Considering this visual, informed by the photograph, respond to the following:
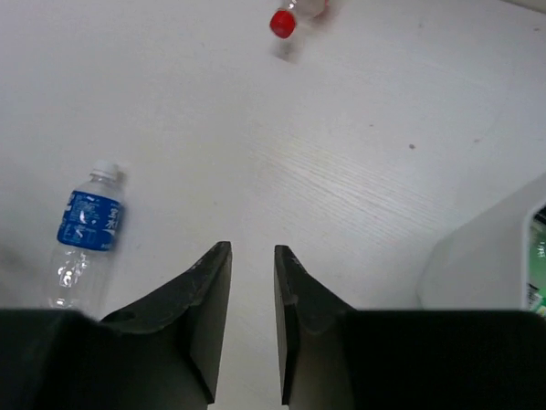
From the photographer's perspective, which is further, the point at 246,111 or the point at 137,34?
the point at 137,34

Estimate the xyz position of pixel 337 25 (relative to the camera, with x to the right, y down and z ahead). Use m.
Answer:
(0.086, -0.241, 0.484)

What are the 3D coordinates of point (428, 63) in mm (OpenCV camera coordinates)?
(196, -178, 454)

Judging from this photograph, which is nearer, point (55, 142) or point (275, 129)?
point (275, 129)

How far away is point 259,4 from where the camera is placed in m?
0.510

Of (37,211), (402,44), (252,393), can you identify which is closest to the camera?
(252,393)

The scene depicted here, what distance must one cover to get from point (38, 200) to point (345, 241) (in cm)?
44.9

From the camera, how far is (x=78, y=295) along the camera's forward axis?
0.473 meters

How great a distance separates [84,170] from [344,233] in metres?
0.381

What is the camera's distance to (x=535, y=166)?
411 mm

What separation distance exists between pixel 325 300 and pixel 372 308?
358 mm

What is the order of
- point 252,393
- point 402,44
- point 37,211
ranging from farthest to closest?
point 37,211
point 402,44
point 252,393

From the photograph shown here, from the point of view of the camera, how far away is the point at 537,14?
1.443 feet

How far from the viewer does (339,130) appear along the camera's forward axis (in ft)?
1.509

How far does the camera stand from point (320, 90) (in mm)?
473

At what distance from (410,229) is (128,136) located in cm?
40.3

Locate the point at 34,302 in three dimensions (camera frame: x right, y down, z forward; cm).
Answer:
(-33.9, 13.9, 49.4)

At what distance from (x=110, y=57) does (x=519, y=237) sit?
22.74 inches

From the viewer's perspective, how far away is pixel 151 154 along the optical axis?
0.501 metres

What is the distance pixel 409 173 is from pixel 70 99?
0.503 m

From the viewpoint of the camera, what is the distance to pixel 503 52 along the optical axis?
1.442 feet

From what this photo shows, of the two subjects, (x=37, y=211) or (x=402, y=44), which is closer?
(x=402, y=44)

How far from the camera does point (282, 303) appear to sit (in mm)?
91
